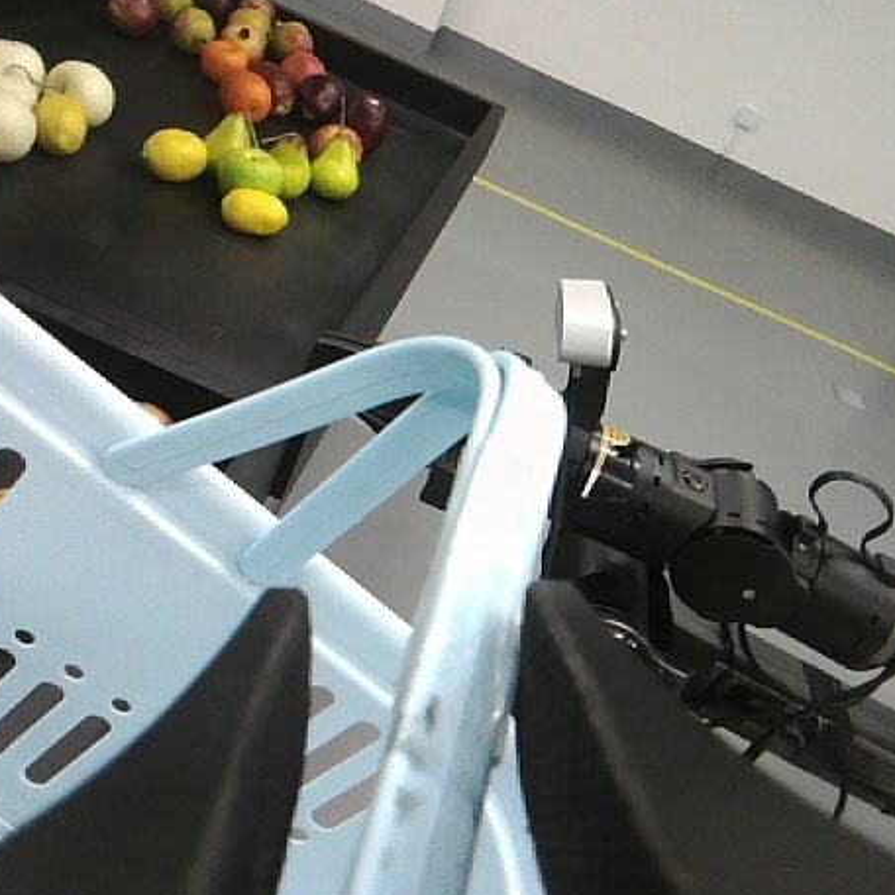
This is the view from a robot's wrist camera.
Q: will need to grip the lemon seen at <173, 154>, how wide is it
A: 0.078 m
Q: Depth to the lemon seen at <173, 154>, please.
A: 1.189 m
